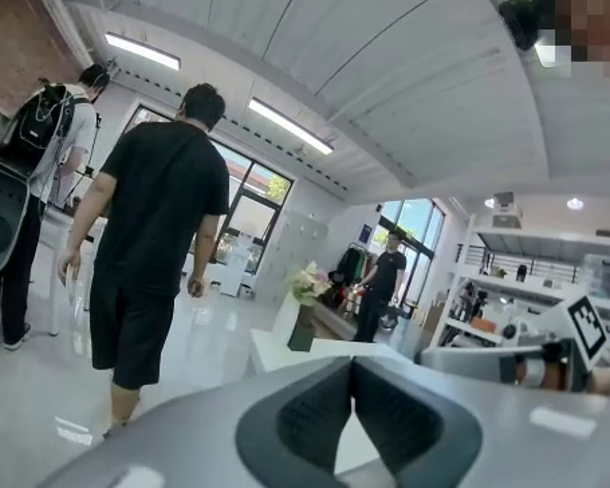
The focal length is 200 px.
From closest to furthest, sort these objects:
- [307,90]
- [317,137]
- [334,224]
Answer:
[307,90] < [317,137] < [334,224]

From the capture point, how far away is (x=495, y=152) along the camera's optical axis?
4.843 feet

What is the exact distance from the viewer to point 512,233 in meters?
1.04

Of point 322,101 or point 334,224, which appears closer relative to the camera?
point 322,101

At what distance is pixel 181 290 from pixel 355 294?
298.2 centimetres

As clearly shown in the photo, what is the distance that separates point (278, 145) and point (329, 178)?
1.24 metres

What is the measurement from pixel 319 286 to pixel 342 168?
3297mm

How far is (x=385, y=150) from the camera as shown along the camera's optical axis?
250.4cm

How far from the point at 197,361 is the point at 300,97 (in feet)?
8.87

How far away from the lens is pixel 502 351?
91mm

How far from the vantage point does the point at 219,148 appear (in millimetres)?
3697

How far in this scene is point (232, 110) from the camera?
299.0cm

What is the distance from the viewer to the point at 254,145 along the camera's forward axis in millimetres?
3577

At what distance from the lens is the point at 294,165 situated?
390.4 cm

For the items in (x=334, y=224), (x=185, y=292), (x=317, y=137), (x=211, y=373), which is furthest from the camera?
(x=334, y=224)

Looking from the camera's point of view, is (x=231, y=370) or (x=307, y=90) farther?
(x=307, y=90)

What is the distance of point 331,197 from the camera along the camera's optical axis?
4402mm

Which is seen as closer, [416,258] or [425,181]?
[425,181]

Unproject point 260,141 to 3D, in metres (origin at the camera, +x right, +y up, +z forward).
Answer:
(-0.864, 1.890, 3.608)

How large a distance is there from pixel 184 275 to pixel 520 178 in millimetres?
4924

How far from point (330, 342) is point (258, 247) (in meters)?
3.47

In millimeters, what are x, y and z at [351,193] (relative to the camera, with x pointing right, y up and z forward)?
(1003, 1119, 4293)

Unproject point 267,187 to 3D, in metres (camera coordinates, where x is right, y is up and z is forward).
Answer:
(-0.779, 1.155, 4.115)
